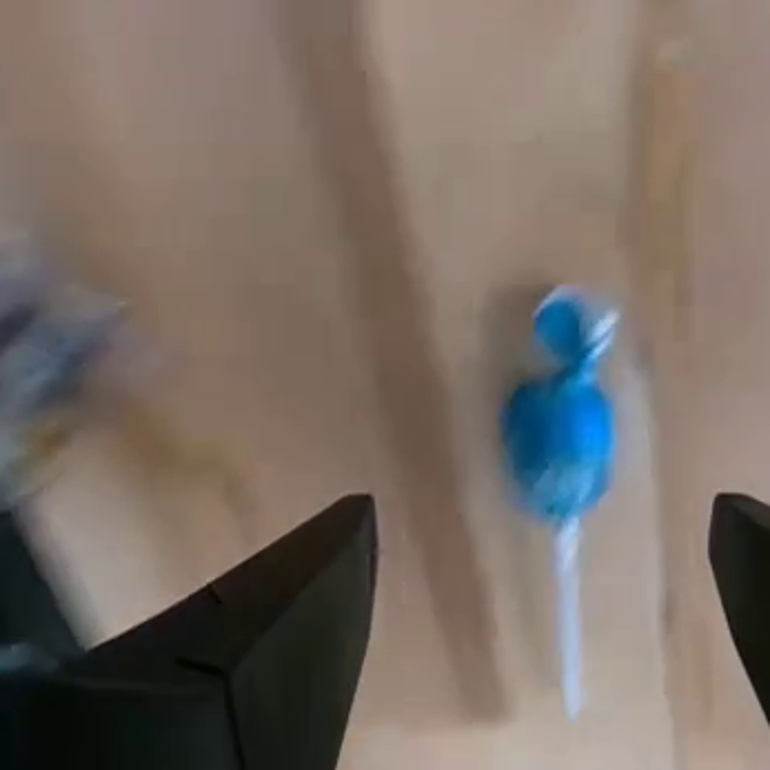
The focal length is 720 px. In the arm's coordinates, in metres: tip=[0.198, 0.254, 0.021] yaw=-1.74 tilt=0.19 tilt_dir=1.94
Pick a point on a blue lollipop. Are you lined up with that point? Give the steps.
Blue lollipop: at (555, 444)
Going straight down, the gripper lands at: (566, 464)
Offset right in the picture ~ -0.003 m
Offset up in the picture ~ 0.004 m
Picture right, in the arm's axes = (cos(yaw), sin(yaw)) = (cos(-1.74), sin(-1.74)) = (-0.168, -0.986)
Picture up, in the arm's axes = (-sin(yaw), cos(yaw)) = (0.986, -0.168)
Move = offset right * picture right + offset up * picture up = -0.003 * (-0.168, -0.986) + 0.004 * (0.986, -0.168) = (0.004, 0.002) m
New position = tip + move = (0.198, 0.254) + (0.004, 0.002) = (0.202, 0.256) m
Length of the move = sqrt(0.004**2 + 0.002**2) = 0.004 m
Lined up (within 0.02 m)? 0.004 < 0.02, so yes
